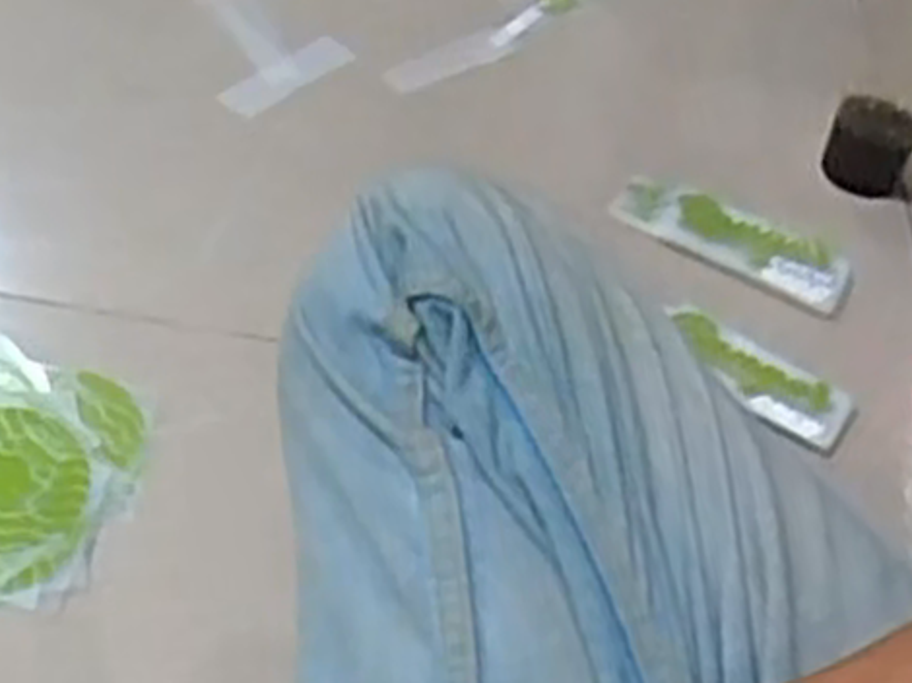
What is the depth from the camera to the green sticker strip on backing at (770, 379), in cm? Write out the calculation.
Edge pixels: (665, 311), (851, 417)
True size across the line of sight ≈ 9.9 cm
Apparent size = √((851 - 665)² + (417 - 311)²) = 214 px
Focal length ≈ 1540 px
Depth = focal length × true size / apparent size = 1540 × 9.9 / 214 = 71.2 cm
